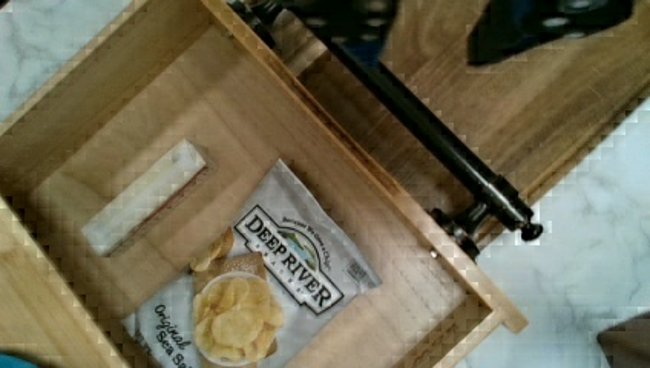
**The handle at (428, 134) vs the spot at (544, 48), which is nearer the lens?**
The handle at (428, 134) is the nearer one.

